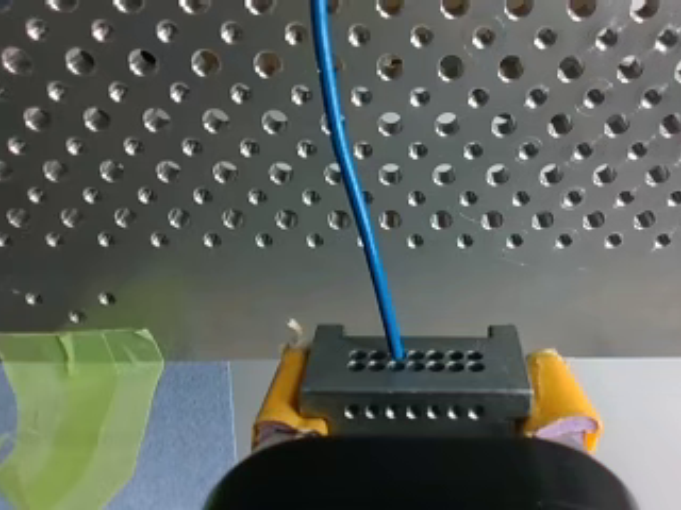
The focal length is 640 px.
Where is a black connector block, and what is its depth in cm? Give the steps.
Position in the image: (413, 377)
Edge pixels: (303, 380), (526, 380)
Size in pixels = 526 - 303 = 223 px
True size ≈ 4.1 cm
Depth = focal length × true size / size in pixels = 640 × 4.1 / 223 = 11.8 cm
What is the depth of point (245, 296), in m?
0.272
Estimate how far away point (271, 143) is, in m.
0.228
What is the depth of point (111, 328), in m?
0.280
